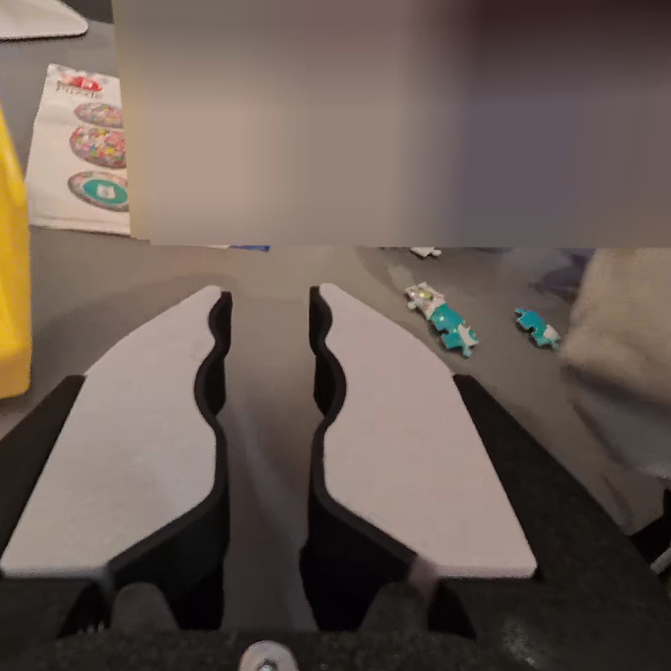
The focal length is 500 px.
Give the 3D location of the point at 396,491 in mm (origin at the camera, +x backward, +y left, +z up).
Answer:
(-74, -8, -23)

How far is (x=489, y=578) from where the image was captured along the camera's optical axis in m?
0.065

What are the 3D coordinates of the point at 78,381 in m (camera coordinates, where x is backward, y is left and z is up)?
(-0.087, 0.048, -0.009)

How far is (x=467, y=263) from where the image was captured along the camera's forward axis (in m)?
0.414

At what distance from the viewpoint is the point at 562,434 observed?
1.039 feet

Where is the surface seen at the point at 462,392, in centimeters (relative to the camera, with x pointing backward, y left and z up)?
(-9.4, -2.2, -1.0)

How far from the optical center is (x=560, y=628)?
60 millimetres

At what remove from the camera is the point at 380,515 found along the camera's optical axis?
7.0 cm

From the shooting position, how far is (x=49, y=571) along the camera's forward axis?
5.8 cm

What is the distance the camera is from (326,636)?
5.3 cm

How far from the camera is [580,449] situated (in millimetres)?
314

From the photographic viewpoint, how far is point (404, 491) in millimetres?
74

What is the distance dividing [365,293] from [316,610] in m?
0.199
